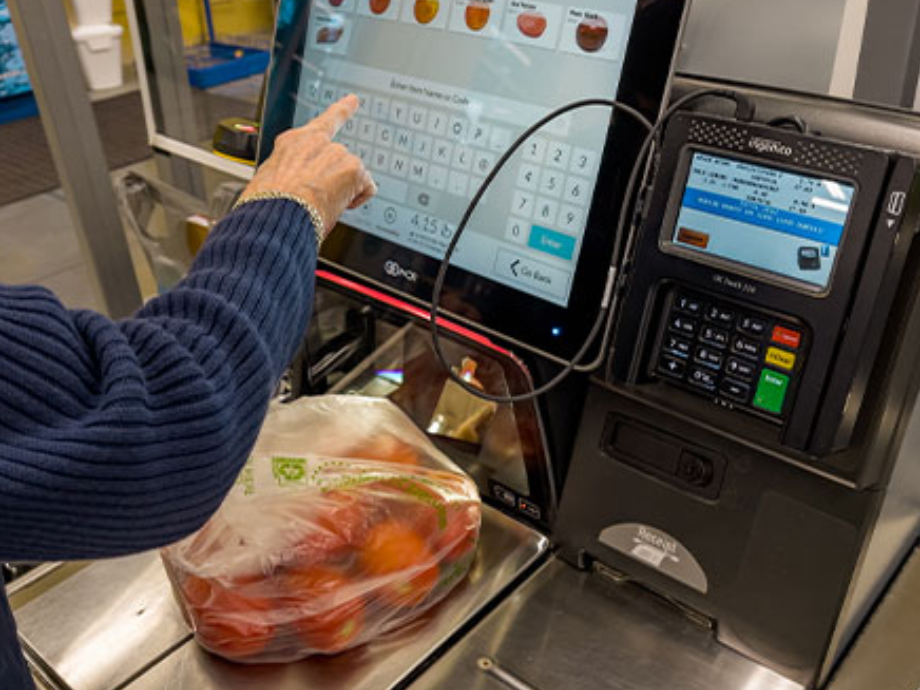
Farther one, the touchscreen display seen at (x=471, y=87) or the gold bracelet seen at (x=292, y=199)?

The touchscreen display

